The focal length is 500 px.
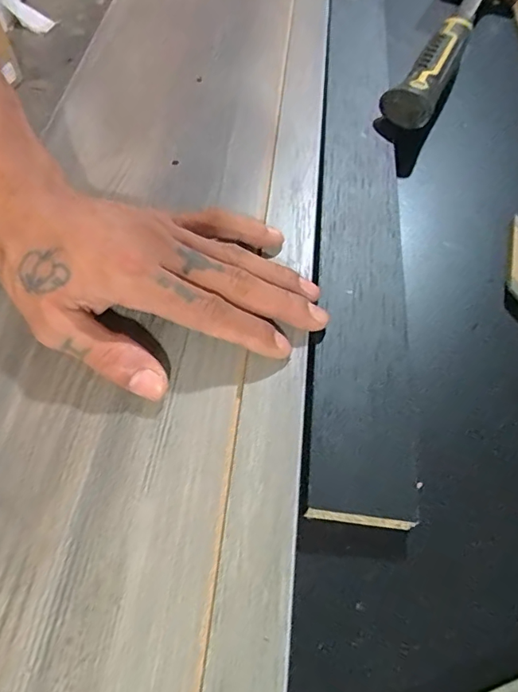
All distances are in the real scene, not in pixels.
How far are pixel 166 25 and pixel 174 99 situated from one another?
0.346ft

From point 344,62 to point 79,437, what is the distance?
0.347 metres

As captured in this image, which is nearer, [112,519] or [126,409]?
[112,519]

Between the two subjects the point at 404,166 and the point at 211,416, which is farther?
the point at 404,166

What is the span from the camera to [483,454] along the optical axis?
0.837ft

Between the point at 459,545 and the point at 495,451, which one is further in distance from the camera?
the point at 495,451

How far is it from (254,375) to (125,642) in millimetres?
127

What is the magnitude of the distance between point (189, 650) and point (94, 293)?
15.4cm

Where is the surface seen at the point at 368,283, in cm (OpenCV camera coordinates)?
(6.3, -3.7, 28.9)

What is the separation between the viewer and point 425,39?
45.3cm

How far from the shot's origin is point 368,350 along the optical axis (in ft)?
0.883

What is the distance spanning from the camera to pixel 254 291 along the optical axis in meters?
0.255

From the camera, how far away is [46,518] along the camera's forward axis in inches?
8.54

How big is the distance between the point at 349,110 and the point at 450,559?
1.006 ft

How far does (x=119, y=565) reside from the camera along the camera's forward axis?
20.9 cm

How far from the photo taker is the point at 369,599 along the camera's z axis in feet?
0.735

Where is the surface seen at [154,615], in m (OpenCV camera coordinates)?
(-0.041, 0.107, 0.201)

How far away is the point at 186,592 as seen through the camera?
20.5 cm

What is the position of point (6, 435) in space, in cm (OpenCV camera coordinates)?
(-12.0, 4.2, 23.5)

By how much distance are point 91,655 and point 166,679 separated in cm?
3.0

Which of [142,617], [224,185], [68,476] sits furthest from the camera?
[224,185]

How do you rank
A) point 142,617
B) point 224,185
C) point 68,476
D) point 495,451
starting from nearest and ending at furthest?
point 142,617 < point 68,476 < point 495,451 < point 224,185

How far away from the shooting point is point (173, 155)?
0.336 metres
